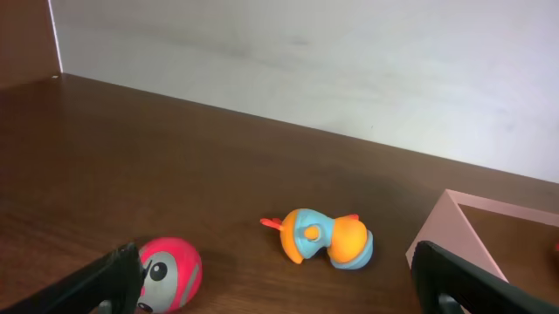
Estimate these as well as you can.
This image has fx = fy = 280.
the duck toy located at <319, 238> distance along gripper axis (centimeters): 14.8
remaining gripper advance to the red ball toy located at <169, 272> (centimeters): 7.9
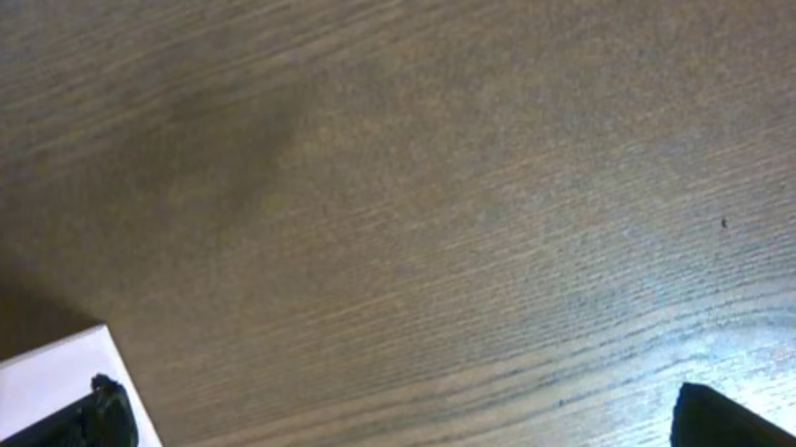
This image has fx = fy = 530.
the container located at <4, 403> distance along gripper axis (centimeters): 10.2
